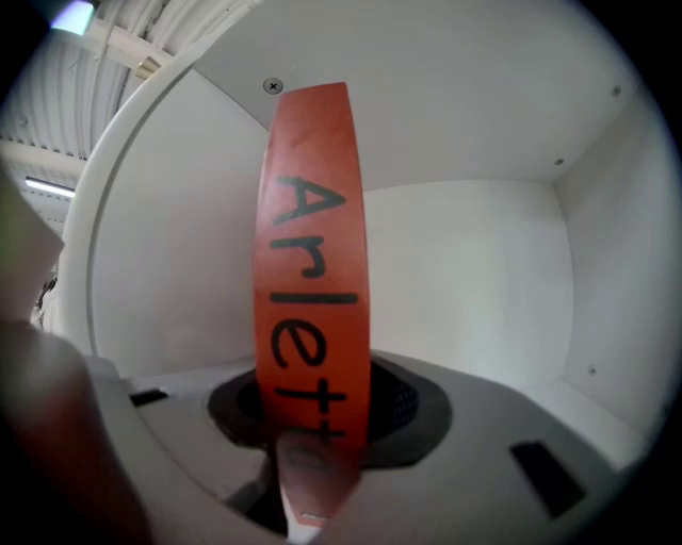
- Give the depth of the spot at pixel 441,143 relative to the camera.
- 12.5 centimetres
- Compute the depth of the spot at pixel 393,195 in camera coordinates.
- 20.4 centimetres
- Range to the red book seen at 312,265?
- 5.7 centimetres
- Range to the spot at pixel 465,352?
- 15.3 centimetres
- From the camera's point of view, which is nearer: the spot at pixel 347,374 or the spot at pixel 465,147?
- the spot at pixel 347,374
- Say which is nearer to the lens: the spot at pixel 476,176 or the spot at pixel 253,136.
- the spot at pixel 253,136
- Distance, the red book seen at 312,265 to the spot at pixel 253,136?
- 14.2 centimetres
